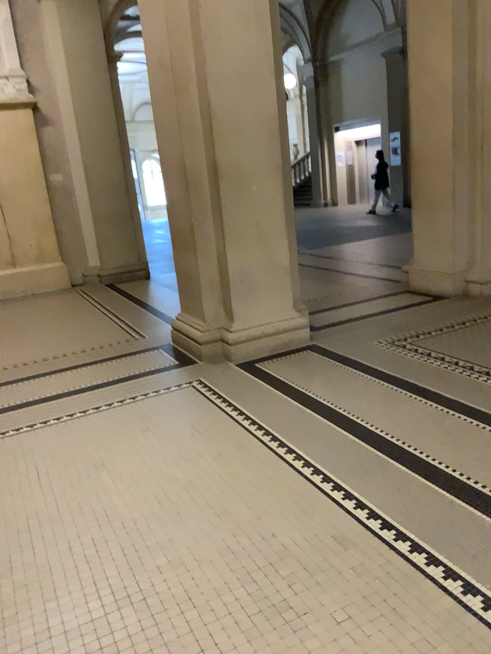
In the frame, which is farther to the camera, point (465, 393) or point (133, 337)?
point (133, 337)

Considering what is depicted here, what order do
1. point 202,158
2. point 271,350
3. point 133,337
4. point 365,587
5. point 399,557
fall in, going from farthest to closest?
point 133,337, point 271,350, point 202,158, point 399,557, point 365,587

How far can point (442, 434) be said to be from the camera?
2.72 meters

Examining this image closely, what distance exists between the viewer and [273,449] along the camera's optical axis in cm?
275

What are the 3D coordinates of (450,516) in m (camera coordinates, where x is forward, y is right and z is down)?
(2.10, 0.78, 0.74)

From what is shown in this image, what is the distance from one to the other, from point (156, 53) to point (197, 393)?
2382 mm

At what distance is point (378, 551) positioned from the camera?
196 cm

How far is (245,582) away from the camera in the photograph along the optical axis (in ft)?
6.17

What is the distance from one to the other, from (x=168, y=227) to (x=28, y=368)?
163cm

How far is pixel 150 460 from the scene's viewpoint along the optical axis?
2783 mm

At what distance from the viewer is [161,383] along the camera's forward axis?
12.6ft

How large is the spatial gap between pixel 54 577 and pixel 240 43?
3450 mm

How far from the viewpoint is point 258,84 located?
12.8 feet

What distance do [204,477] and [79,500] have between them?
1.88 feet

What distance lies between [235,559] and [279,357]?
2215mm

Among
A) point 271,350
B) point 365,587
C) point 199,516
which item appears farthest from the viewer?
point 271,350

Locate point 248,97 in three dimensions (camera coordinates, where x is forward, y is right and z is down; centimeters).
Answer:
(389, 1, -162)

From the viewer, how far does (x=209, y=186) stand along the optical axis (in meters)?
3.96

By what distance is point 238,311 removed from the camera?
4215 mm

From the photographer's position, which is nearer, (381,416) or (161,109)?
(381,416)

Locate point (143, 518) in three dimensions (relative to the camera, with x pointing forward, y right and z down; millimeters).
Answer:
(2299, -434, 814)

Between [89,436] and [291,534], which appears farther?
[89,436]

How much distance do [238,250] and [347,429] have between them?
1756 millimetres
